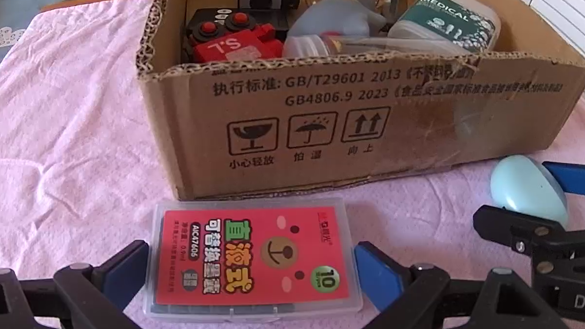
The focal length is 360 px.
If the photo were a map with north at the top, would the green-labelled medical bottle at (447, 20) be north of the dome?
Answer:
yes
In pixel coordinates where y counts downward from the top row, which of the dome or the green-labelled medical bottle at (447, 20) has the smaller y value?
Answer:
the green-labelled medical bottle
